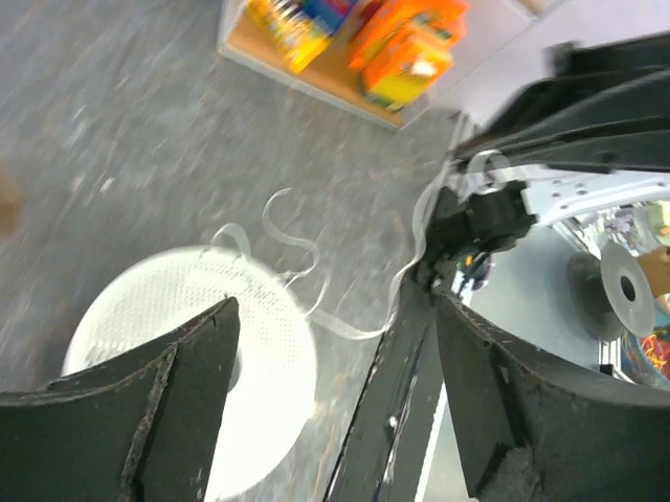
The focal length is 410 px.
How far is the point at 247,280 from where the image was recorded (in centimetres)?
37.3

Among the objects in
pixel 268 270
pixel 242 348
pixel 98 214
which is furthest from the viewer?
pixel 268 270

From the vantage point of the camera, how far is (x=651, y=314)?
2.812 ft

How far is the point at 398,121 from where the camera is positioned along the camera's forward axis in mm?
661

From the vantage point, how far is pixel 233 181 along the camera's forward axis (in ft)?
1.546

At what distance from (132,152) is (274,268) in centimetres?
18.9

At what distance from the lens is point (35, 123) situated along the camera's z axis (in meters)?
0.371

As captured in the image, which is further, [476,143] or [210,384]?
[476,143]

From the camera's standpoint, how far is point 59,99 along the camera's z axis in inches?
15.31

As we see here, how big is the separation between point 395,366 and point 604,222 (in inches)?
27.94

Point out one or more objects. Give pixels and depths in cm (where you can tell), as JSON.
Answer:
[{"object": "spool", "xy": [262, 355], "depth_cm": 36.2}, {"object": "cable", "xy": [345, 329]}]

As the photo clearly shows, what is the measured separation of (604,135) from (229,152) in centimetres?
38.2

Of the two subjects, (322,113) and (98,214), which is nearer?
(98,214)

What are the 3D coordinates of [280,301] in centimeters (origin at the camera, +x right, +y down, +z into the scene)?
(-5.8, 4.7, 38.6)

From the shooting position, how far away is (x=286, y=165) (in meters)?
0.521

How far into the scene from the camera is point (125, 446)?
70 millimetres

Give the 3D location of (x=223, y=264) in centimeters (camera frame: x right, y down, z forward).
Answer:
(-10.5, 1.1, 36.5)

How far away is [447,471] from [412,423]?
8.2 centimetres
